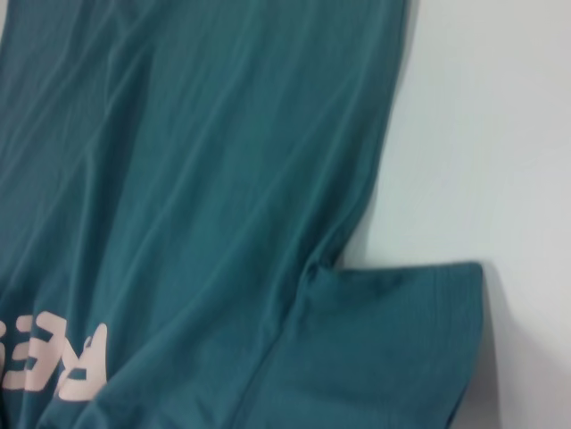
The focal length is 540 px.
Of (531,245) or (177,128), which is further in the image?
(177,128)

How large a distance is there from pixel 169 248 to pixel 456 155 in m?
0.186

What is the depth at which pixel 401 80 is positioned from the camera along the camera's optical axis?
295 mm

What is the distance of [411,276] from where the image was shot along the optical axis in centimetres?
25.2

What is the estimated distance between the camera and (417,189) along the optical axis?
268 mm

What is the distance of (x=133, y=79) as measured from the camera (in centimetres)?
44.3

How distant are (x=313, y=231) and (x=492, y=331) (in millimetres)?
104

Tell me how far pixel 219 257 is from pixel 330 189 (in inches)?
3.10

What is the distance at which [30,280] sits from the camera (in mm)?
420

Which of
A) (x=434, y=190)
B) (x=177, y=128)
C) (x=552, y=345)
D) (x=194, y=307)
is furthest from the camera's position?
(x=177, y=128)

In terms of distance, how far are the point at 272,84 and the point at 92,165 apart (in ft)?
0.523

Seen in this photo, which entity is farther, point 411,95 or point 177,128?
point 177,128

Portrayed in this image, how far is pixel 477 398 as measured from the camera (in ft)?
0.719

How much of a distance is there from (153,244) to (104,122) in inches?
4.93

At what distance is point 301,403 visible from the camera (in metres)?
0.259

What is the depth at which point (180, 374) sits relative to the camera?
0.306m

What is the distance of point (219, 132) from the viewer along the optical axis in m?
0.359

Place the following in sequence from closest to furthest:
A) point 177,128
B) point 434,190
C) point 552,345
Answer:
1. point 552,345
2. point 434,190
3. point 177,128

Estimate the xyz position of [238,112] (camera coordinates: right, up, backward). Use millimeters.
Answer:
(-34, 69, -357)

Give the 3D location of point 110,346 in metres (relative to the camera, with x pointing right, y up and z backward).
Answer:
(-0.112, -0.080, -0.337)

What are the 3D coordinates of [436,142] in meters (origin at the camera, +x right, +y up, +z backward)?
(0.073, 0.037, -0.270)

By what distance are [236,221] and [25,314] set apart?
0.690ft

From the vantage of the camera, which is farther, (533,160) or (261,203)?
(261,203)
